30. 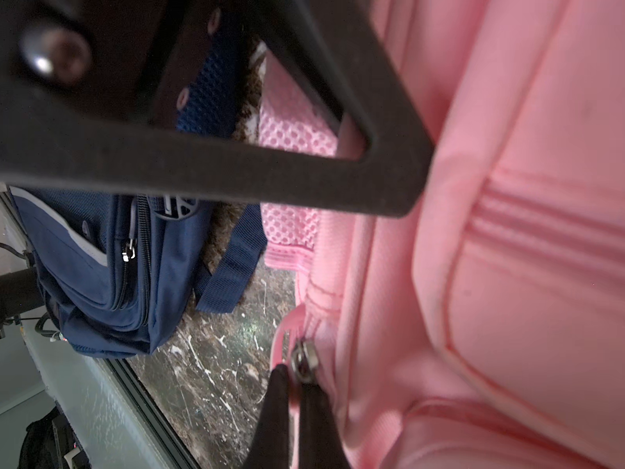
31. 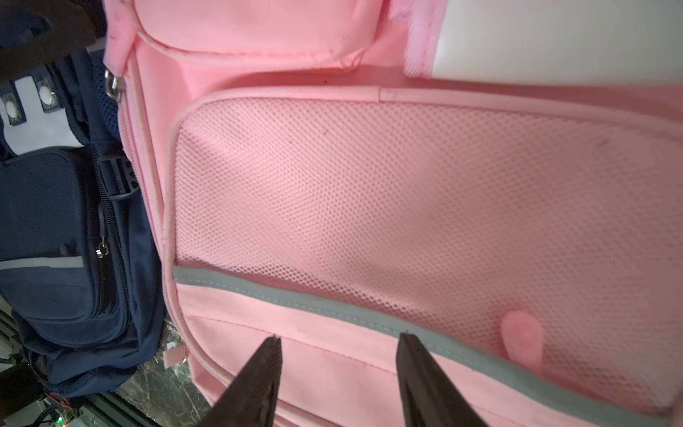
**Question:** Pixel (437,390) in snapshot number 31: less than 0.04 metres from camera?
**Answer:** No

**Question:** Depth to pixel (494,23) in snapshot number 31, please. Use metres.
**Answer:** About 0.073 metres

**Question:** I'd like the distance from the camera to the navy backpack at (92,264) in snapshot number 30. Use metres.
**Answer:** About 0.200 metres

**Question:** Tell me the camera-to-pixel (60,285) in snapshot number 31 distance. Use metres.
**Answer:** About 0.245 metres

